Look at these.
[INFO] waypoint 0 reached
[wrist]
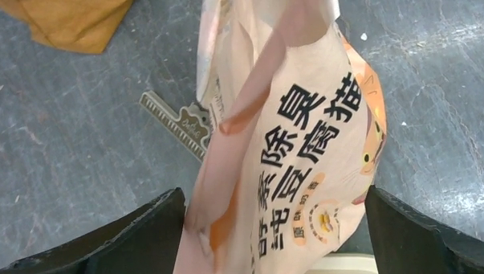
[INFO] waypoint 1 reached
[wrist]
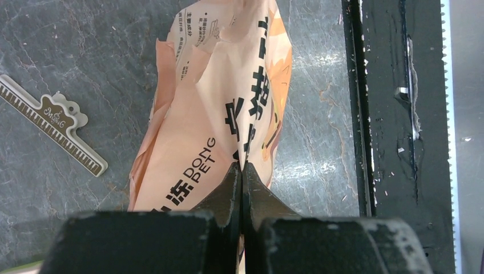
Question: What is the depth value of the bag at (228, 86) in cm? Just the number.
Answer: 13.7

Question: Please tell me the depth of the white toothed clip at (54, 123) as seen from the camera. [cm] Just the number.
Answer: 26.8

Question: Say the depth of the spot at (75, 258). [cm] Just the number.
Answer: 3.0

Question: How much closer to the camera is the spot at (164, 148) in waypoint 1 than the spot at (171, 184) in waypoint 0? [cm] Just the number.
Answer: 26.1

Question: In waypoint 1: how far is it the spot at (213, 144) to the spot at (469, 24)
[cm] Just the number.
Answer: 40.2

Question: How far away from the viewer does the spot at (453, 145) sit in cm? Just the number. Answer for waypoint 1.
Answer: 34.2

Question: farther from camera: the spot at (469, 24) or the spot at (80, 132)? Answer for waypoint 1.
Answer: spot at (469, 24)

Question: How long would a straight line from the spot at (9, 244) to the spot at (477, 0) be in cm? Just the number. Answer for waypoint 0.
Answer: 64.2

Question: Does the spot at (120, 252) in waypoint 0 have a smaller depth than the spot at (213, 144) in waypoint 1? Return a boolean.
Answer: True

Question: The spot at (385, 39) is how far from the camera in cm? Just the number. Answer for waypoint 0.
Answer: 34.3

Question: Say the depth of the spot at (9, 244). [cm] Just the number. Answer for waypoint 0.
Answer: 50.4

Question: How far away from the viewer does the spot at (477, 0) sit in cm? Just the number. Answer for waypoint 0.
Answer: 31.5

